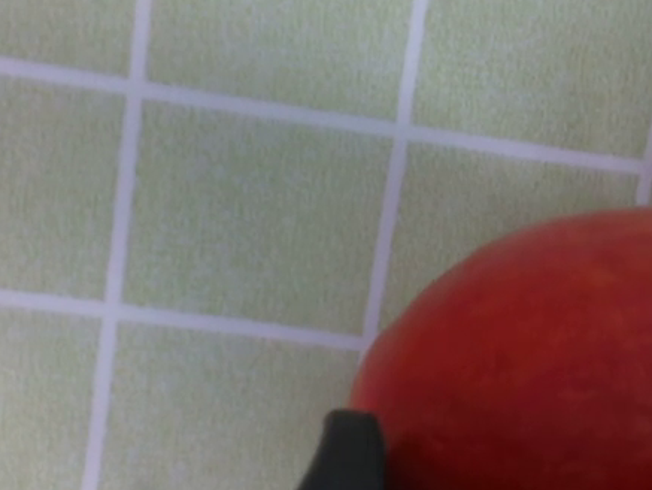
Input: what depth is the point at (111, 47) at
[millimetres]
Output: It's about 158 millimetres away.
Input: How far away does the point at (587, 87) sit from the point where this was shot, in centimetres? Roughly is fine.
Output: The depth is 17 centimetres.
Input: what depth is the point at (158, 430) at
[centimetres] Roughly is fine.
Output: 16 centimetres.
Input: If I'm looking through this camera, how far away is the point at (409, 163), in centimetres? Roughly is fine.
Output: I'd say 16 centimetres.
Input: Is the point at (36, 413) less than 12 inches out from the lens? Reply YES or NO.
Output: YES.
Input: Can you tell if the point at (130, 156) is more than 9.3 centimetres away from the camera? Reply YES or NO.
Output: YES.
